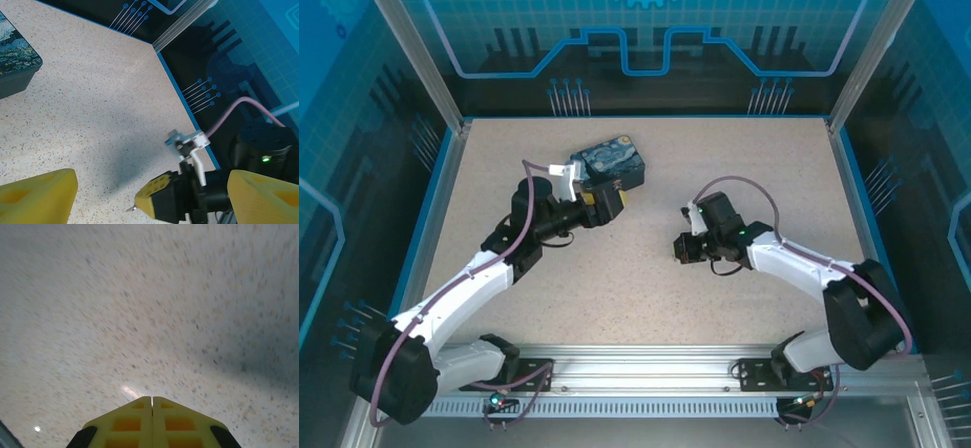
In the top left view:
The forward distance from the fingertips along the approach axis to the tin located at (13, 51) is 7.6 in.
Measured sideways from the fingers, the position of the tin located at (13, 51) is 7.7 in to the left.
